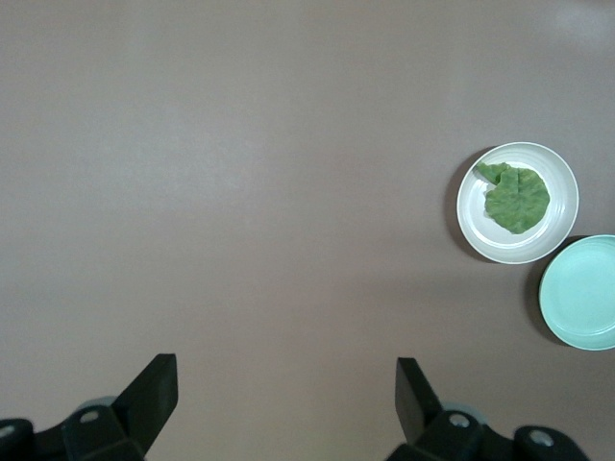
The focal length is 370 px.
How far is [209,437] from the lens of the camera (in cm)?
66.9

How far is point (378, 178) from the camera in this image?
619 millimetres

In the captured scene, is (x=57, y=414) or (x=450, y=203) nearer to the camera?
(x=450, y=203)

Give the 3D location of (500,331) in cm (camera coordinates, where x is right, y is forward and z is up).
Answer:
(33.3, 64.9, -17.1)

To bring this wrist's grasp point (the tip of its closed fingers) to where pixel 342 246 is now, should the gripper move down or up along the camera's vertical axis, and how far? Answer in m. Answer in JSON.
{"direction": "up", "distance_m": 0.042}

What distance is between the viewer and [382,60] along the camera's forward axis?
597 mm

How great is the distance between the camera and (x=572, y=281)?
631mm

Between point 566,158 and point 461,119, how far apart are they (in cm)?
18.9

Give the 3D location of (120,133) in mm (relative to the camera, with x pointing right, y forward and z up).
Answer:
(-313, 609, 166)

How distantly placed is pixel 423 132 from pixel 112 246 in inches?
21.85

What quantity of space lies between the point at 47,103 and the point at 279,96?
37.9 centimetres

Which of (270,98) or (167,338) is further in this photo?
(167,338)

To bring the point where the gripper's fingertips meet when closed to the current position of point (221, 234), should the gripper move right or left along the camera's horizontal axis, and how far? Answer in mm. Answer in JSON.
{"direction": "left", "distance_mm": 140}

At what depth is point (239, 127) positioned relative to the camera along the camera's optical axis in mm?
609

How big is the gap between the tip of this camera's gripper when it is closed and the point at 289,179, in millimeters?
480

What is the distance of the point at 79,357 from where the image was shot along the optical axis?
65.2 centimetres

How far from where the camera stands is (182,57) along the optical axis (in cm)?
59.6

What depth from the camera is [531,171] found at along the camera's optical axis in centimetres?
60.6

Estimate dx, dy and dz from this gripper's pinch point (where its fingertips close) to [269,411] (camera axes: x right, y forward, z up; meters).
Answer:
(-0.063, 0.500, -0.255)

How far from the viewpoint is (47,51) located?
595 mm

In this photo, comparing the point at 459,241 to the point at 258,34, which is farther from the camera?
the point at 459,241

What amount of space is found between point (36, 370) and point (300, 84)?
2.219 feet

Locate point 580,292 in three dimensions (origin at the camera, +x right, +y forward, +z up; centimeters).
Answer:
(46.4, 63.3, -9.9)

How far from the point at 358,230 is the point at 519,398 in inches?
16.58

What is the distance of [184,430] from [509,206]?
688 millimetres
